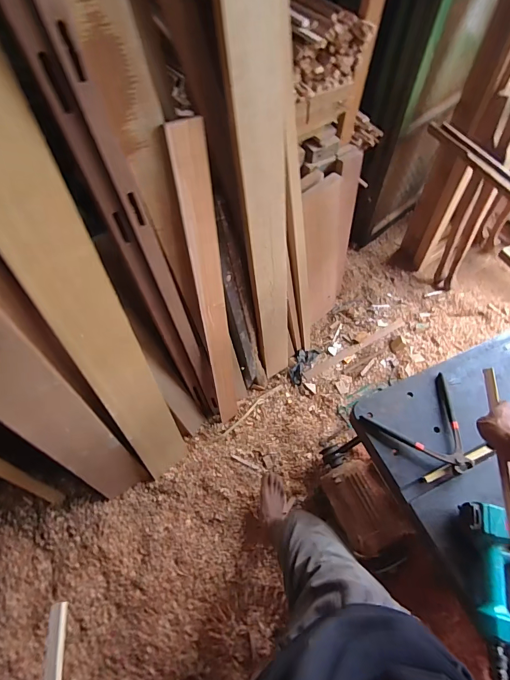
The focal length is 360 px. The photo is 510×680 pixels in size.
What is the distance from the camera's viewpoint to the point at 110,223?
72.9cm

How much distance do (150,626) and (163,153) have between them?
1315 millimetres

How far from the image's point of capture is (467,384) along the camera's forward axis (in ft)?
2.713

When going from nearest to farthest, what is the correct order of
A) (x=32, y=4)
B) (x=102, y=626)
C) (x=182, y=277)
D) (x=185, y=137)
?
(x=32, y=4) < (x=185, y=137) < (x=182, y=277) < (x=102, y=626)

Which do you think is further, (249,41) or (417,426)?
(417,426)

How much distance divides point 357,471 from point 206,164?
1000 millimetres

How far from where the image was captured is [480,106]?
1416 millimetres

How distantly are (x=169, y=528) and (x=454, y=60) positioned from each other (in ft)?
7.012

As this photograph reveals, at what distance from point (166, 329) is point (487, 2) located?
1.695 metres

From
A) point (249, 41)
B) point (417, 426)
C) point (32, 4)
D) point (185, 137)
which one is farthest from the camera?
point (417, 426)

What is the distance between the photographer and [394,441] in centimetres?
73.1

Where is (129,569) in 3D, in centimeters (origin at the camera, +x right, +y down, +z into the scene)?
(-41.6, 76.2, 119.6)

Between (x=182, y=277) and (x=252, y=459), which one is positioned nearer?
(x=182, y=277)

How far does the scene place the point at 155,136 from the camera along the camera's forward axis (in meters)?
0.676

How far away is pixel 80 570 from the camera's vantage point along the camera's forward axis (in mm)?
1186

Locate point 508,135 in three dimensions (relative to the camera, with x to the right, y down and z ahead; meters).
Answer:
(0.932, -0.753, 1.345)

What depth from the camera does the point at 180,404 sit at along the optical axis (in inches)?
52.59

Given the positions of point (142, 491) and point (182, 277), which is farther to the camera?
point (142, 491)

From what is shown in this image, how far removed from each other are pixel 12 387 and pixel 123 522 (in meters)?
0.719

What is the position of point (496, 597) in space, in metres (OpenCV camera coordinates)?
(0.392, 0.419, 0.579)

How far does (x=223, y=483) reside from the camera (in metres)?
1.328

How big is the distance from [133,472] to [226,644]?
23.48 inches

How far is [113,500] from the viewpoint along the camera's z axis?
1255mm
